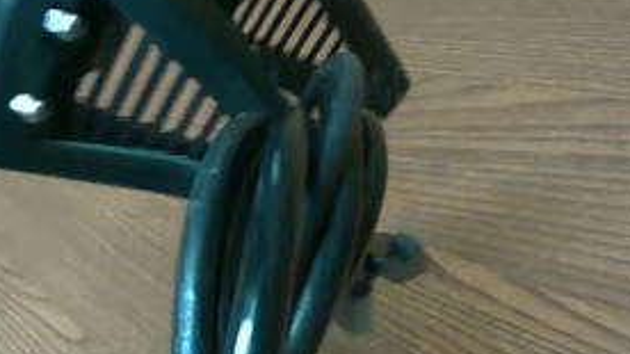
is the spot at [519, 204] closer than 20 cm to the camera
No.
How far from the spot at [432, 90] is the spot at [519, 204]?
12.9 cm.
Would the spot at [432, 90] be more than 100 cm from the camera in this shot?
No.
